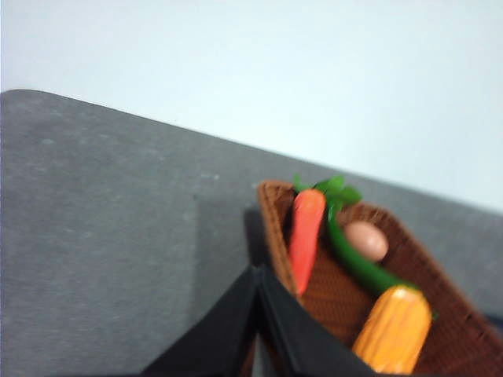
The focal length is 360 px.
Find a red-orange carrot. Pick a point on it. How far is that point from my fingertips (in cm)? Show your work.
Where the fingertips would meet: at (260, 274), depth: about 12.3 cm
Red-orange carrot: at (305, 236), depth: about 38.9 cm
Ahead = object depth - fingertip depth = 38.9 - 12.3 = 26.6 cm
Right of the fingertips: about 5.1 cm
Down from the fingertips: about 2.2 cm
Total distance = sqrt(ahead^2 + right^2 + down^2) = sqrt(26.6^2 + 5.1^2 + 2.2^2) = 27.2 cm
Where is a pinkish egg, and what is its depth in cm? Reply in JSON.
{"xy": [366, 239], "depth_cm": 43.9}
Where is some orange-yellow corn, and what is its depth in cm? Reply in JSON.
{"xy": [392, 329], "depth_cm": 28.6}
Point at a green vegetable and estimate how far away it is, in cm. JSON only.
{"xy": [358, 263], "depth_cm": 40.5}
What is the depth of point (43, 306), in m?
0.270
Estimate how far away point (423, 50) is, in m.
0.715
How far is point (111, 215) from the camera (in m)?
0.398
